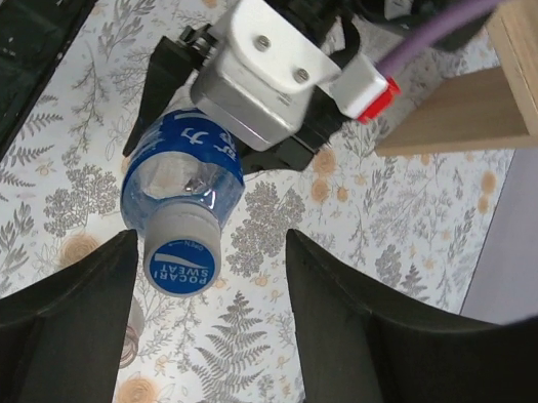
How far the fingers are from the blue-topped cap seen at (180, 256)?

0.013m

